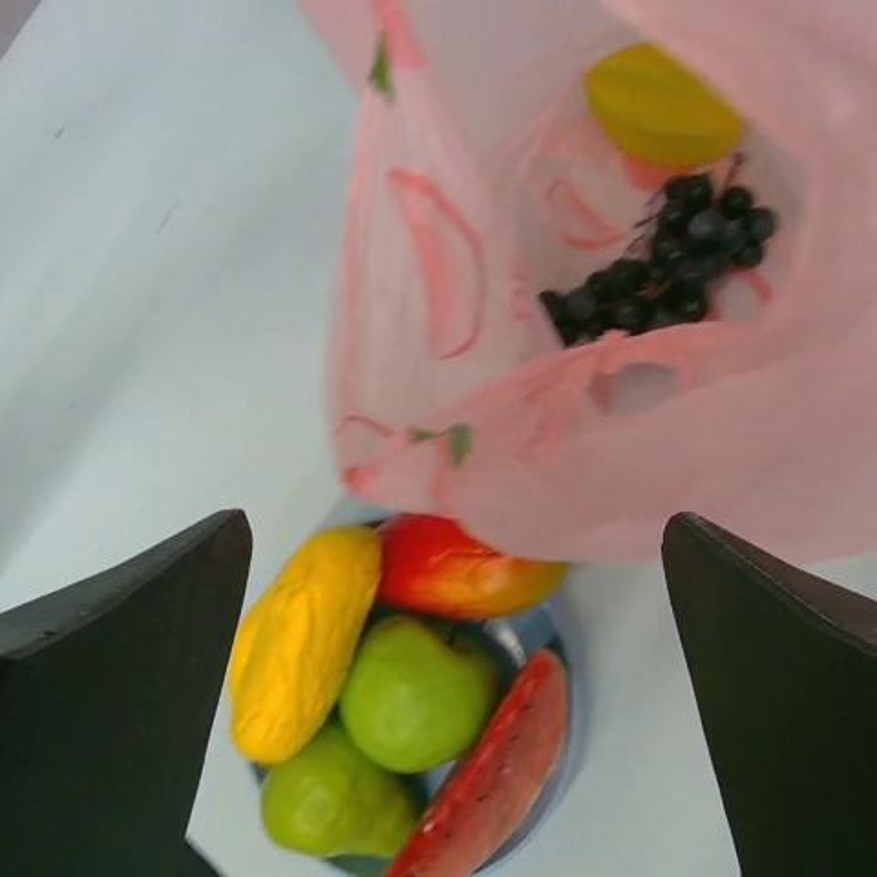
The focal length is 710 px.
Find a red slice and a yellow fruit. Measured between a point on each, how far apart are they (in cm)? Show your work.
Red slice: at (490, 777), depth ~ 34.0 cm
Yellow fruit: at (664, 106), depth ~ 40.0 cm
Offset across the image ~ 36.6 cm
Depth offset = 40.0 - 34.0 = 6.0 cm
Total distance = sqrt(offset across the image**2 + depth offset**2) = sqrt(36.6**2 + 6.0**2) = 37.1 cm
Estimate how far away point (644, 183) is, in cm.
43.2
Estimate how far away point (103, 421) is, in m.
0.51
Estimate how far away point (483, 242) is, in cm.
29.7
